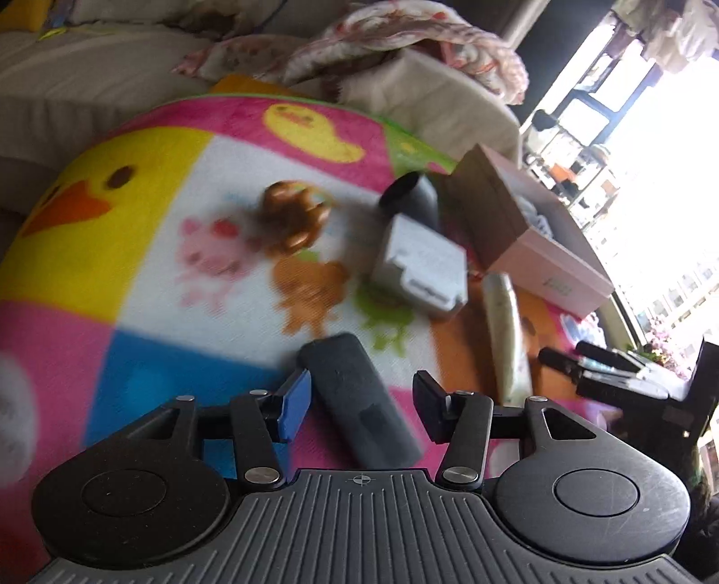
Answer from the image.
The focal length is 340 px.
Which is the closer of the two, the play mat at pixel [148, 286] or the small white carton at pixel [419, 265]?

play mat

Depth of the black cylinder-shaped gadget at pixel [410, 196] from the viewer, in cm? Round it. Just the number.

26

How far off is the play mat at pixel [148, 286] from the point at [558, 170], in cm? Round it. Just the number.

259

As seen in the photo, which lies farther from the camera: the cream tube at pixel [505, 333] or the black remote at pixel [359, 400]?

cream tube

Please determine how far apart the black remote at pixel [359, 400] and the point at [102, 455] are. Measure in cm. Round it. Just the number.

13

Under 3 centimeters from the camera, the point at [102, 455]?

No.

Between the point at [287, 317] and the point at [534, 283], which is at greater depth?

point at [534, 283]

